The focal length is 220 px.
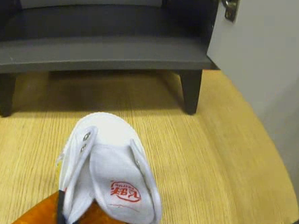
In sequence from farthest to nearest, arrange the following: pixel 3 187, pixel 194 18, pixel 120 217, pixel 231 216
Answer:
pixel 194 18
pixel 231 216
pixel 3 187
pixel 120 217

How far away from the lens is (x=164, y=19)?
394mm

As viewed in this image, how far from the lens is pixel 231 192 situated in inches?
10.73

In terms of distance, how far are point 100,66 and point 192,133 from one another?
186 mm

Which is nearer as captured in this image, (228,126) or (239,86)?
(239,86)

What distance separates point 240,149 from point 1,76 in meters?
0.385

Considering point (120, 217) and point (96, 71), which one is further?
point (96, 71)

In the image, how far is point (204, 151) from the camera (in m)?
0.320

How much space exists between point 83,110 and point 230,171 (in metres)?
0.252

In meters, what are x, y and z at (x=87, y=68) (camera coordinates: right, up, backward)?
(-0.070, 0.059, -0.244)

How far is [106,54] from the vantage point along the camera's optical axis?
0.828 ft

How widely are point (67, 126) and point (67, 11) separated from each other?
0.893ft

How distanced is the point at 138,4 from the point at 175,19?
0.376 ft

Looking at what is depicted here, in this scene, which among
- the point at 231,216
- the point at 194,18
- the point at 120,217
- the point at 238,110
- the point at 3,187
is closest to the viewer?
the point at 120,217

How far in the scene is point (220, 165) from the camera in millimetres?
305

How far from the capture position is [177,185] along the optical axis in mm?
267

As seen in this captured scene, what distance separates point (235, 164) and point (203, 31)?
22.8 centimetres

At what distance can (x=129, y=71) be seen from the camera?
0.443 metres

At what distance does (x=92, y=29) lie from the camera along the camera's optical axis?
0.313 m

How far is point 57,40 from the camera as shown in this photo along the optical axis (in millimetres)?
268

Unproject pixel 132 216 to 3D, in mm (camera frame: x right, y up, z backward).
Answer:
(-5, -69, -116)

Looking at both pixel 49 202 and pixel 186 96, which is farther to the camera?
pixel 186 96

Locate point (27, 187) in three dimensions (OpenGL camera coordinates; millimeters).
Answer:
(-135, -106, -216)
